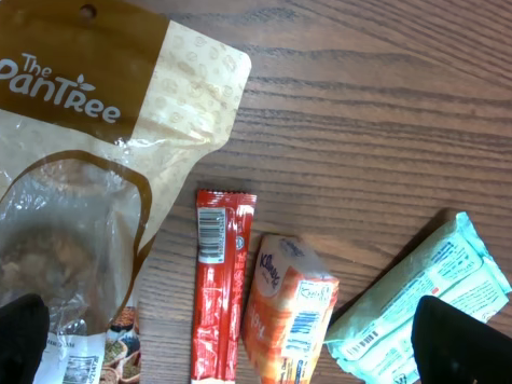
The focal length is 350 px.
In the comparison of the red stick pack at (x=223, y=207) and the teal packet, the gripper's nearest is the red stick pack.
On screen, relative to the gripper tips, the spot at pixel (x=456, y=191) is higher.
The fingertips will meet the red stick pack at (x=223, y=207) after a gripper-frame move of 0.1 cm left, 2.3 cm down and 10.1 cm forward.
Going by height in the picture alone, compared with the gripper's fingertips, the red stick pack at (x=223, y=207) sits higher.
